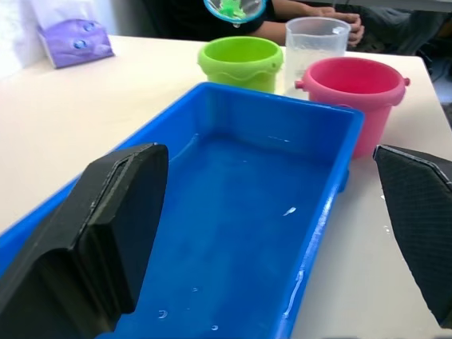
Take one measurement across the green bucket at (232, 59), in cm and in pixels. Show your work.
True size ≈ 10.6 cm
Edges: (200, 53), (280, 68)
Size in pixels = √((280 − 200)² + (68 − 53)²) = 81 px
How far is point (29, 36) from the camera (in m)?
0.623
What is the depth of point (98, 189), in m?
0.063
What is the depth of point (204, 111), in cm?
37.0
